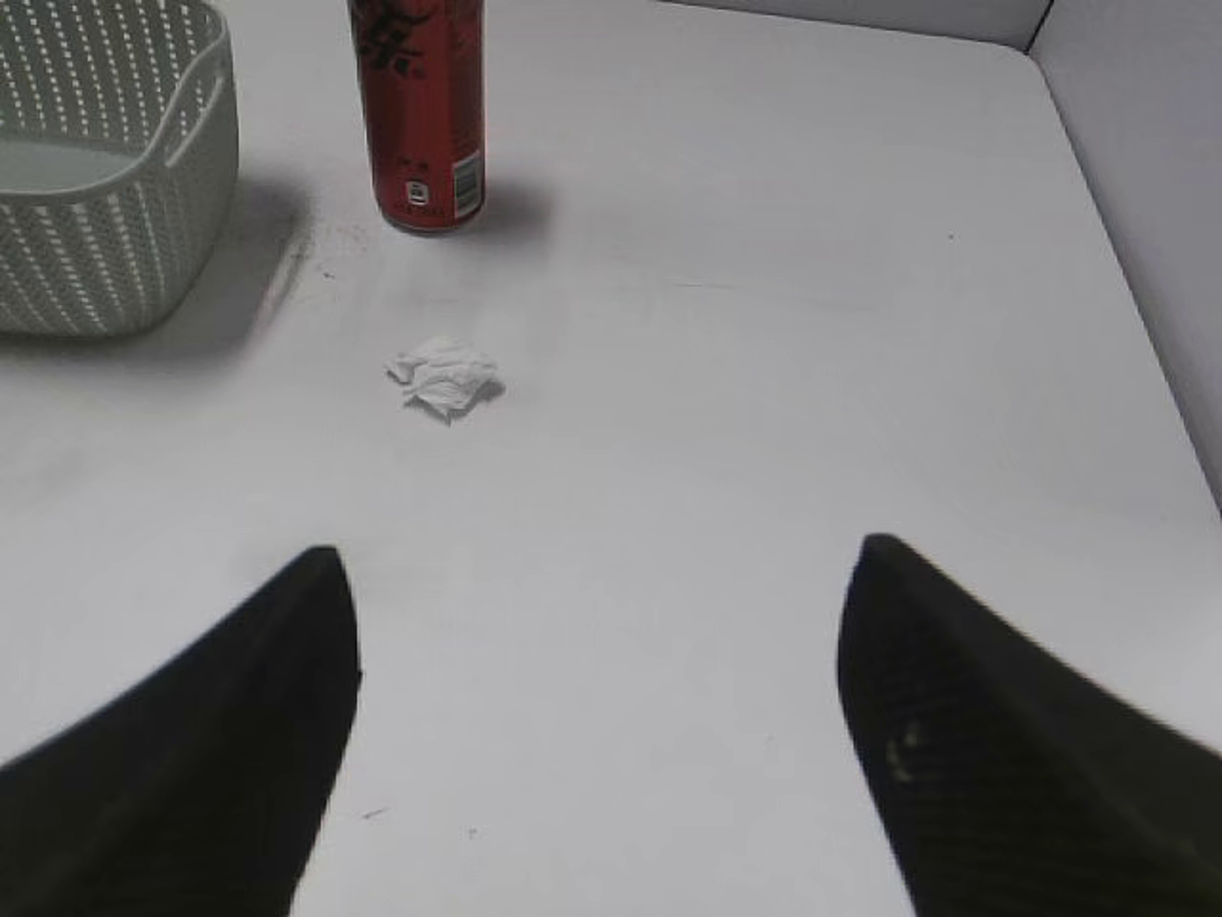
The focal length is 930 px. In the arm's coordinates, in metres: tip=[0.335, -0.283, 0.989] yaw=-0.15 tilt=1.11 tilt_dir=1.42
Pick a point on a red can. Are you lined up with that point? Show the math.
Red can: at (417, 115)
Going straight down, the gripper lands: below the image
Offset right in the image ~ -0.076 m
Offset up in the image ~ 0.309 m
Image right, in the arm's axes = (cos(yaw), sin(yaw)) = (cos(-0.15), sin(-0.15)) = (0.989, -0.149)
Image up, in the arm's axes = (-sin(yaw), cos(yaw)) = (0.149, 0.989)
Move = offset right * image right + offset up * image up = -0.076 * (0.989, -0.149) + 0.309 * (0.149, 0.989) = (-0.029, 0.317) m
Goal = tip + move = (0.335, -0.283) + (-0.029, 0.317) = (0.306, 0.034) m
Length of the move = sqrt((-0.029)**2 + 0.317**2) = 0.318 m
Lined up (within 0.02 m)? 0.318 >= 0.02, so no
